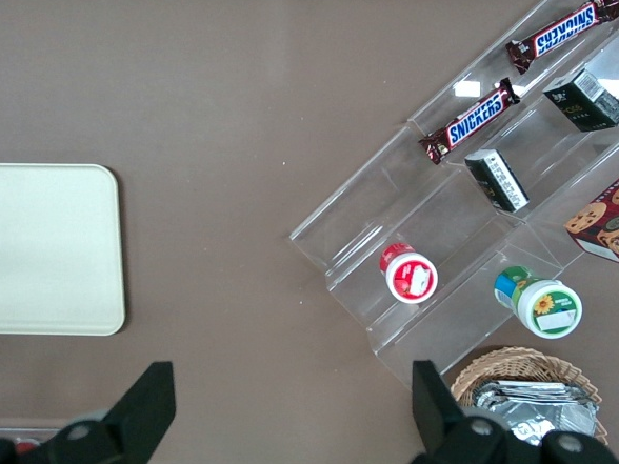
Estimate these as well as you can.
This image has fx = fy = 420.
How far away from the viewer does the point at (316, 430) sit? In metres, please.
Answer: 0.65 metres
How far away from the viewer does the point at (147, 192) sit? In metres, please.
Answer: 0.60 metres
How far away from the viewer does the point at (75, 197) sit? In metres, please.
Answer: 0.61 metres
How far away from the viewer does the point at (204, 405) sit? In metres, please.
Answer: 0.65 metres
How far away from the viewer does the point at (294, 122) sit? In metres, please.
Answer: 0.57 metres
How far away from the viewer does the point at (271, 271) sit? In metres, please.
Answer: 0.61 metres
